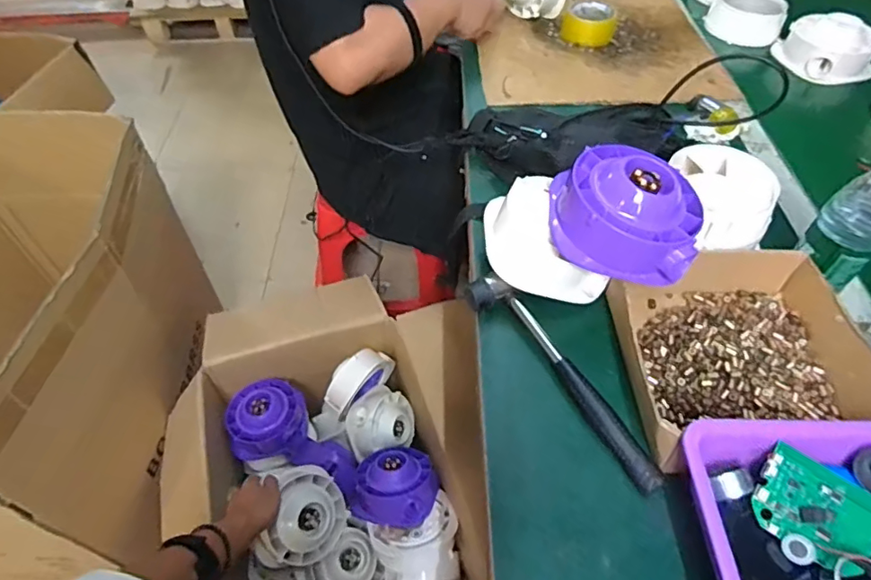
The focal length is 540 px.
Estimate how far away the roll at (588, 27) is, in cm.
97.1
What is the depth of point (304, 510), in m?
0.788
